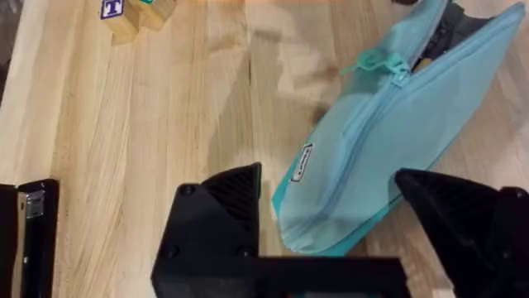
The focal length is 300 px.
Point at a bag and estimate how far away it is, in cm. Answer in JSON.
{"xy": [388, 127], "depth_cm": 19.7}
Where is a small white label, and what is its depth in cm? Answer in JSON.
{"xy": [307, 148], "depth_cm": 23.8}
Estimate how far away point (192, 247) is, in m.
0.106
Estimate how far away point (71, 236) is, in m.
0.304
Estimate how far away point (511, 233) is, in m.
0.110
